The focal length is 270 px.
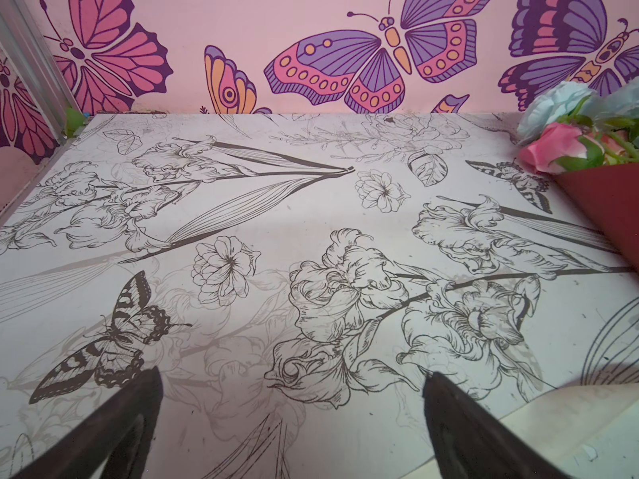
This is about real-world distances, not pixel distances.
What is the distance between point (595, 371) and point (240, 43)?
45.9cm

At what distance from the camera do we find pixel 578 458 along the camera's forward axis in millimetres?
165

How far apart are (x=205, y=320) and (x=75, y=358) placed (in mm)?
81

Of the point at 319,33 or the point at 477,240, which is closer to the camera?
the point at 477,240

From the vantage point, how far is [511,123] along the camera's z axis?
1.383 ft

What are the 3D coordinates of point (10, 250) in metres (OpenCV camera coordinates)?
(-0.256, 0.009, 0.196)

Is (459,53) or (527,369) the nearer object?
(527,369)

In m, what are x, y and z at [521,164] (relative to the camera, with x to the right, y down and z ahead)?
(0.241, -0.085, 0.353)

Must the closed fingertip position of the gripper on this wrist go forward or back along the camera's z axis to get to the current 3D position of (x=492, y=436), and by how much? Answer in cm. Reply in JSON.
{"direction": "back", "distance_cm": 2.4}

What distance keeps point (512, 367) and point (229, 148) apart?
0.323m

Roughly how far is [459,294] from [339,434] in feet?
0.440

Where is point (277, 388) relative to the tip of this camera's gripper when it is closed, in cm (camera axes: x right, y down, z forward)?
(-1.5, 3.6, 6.9)

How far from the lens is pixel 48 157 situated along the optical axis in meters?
0.342

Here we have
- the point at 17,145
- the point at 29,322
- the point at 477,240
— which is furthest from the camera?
the point at 17,145

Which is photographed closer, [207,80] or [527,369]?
[527,369]

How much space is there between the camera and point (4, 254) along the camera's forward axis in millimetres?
193

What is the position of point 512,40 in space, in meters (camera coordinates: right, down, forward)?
(0.271, -0.266, 0.411)

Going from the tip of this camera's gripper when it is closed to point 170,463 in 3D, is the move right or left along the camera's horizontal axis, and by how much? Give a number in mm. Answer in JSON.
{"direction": "left", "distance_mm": 66}

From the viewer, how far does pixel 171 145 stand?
0.310m

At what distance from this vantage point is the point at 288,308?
197mm

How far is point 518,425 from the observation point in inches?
6.73

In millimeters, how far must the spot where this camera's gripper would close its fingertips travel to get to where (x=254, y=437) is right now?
78

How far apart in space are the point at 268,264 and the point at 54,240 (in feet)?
0.608

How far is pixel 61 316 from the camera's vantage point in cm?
17.0

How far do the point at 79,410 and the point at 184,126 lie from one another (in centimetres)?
30.9

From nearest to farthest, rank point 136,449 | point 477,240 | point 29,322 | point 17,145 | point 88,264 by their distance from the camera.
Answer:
point 136,449 → point 29,322 → point 88,264 → point 477,240 → point 17,145

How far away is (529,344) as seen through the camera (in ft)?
0.669
